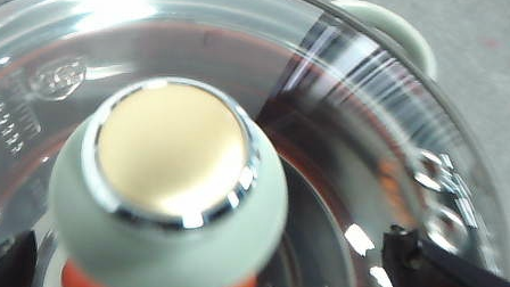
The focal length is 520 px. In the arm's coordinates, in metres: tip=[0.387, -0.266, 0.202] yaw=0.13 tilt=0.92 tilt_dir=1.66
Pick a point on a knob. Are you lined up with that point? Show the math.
Knob: at (169, 175)
Spot straight below the gripper: (209, 264)
Gap right in the picture ≈ -0.012 m
Gap up in the picture ≈ 0.017 m
Picture right, in the arm's axes = (cos(yaw), sin(yaw)) = (cos(0.13), sin(0.13)) = (0.992, 0.130)
Picture up, in the arm's axes = (-sin(yaw), cos(yaw)) = (-0.130, 0.992)
Move = gap right × picture right + gap up × picture up = -0.012 × (0.992, 0.130) + 0.017 × (-0.130, 0.992) = (-0.014, 0.015) m
Goal = tip + move = (0.387, -0.266) + (-0.014, 0.015) = (0.373, -0.251) m
Length of the move = √((-0.014)² + 0.015²) = 0.021 m
Lined up (within 0.02 m)? 0.021 ≥ 0.02, so no
